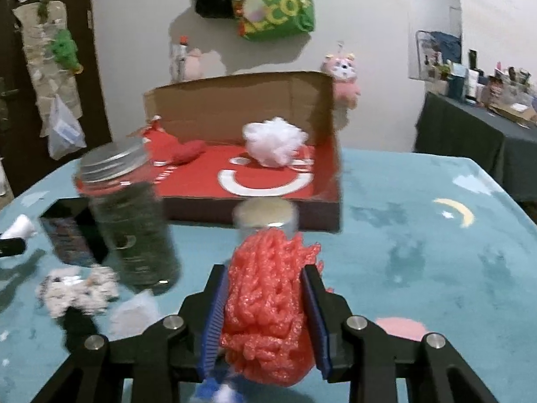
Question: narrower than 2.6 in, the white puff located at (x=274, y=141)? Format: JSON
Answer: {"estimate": false}

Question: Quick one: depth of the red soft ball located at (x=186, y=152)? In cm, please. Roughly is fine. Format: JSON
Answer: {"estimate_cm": 45}

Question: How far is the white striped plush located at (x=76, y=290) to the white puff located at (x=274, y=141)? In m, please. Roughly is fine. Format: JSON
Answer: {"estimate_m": 0.32}

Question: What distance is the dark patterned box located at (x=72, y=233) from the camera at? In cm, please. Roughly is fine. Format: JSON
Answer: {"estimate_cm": 22}

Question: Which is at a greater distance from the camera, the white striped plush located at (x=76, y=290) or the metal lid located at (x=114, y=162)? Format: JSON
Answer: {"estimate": "white striped plush"}

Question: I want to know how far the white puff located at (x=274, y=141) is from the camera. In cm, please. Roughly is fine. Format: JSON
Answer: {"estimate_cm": 39}

